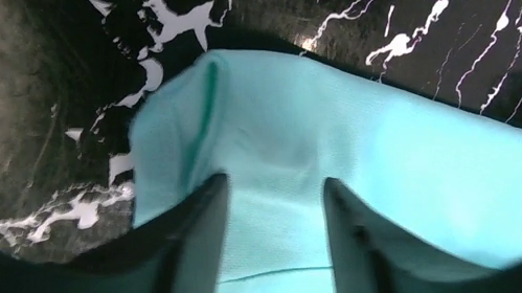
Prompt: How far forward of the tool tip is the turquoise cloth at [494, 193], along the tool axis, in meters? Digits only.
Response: 0.042

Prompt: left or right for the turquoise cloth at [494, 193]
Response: right

